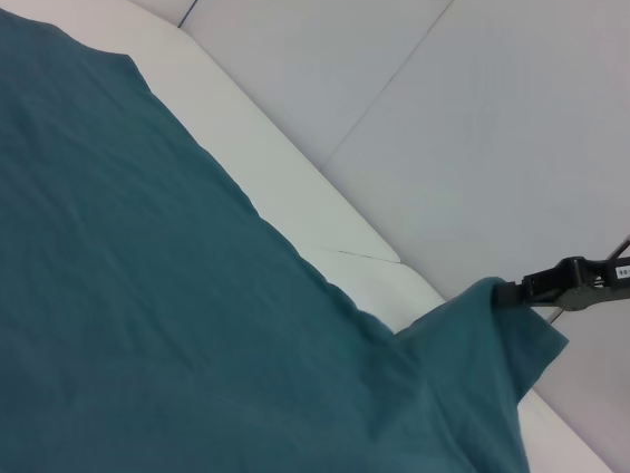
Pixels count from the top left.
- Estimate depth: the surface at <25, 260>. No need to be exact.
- Close to 36 cm.
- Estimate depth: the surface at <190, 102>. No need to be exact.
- Close to 82 cm.
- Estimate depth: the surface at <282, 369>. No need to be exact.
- Close to 44 cm.
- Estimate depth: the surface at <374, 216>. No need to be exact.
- Close to 93 cm.
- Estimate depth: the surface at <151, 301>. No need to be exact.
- Close to 40 cm.
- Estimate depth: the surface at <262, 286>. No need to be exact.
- Close to 53 cm.
